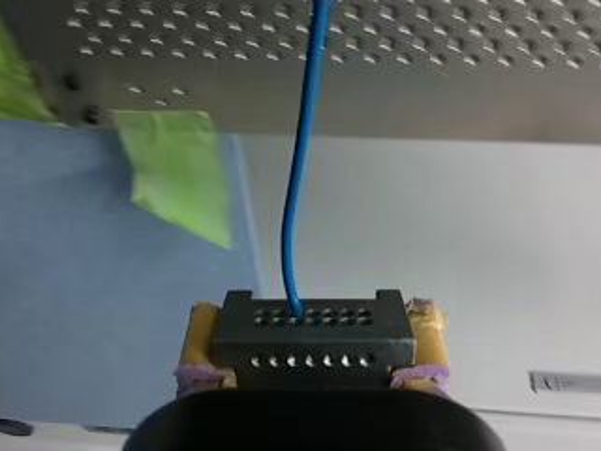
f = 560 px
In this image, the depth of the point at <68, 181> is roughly 17.3 in.
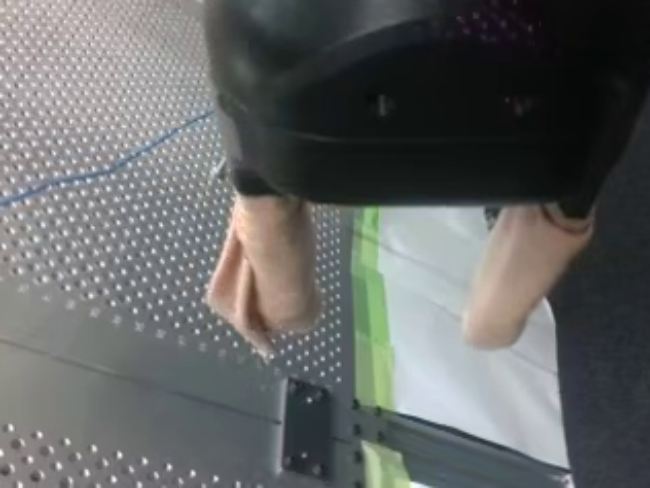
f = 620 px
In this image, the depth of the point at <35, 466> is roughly 17.3 in.
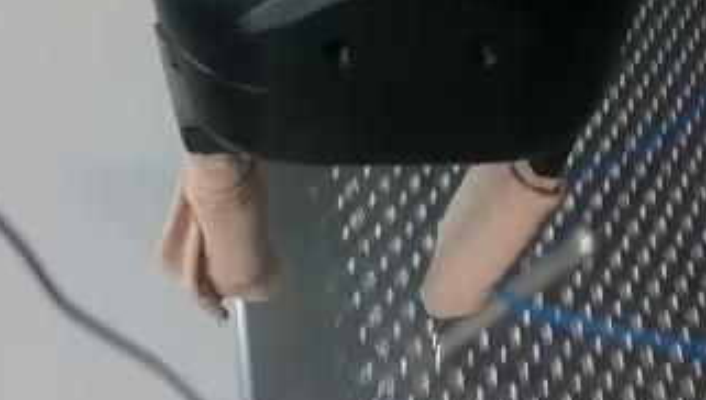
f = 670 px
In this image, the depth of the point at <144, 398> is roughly 13.4 in.
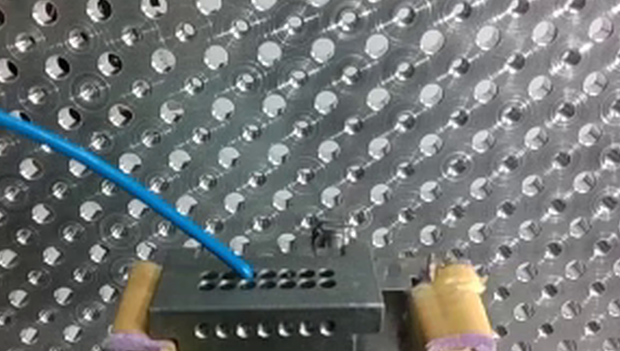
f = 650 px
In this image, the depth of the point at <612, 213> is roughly 10.6 in.
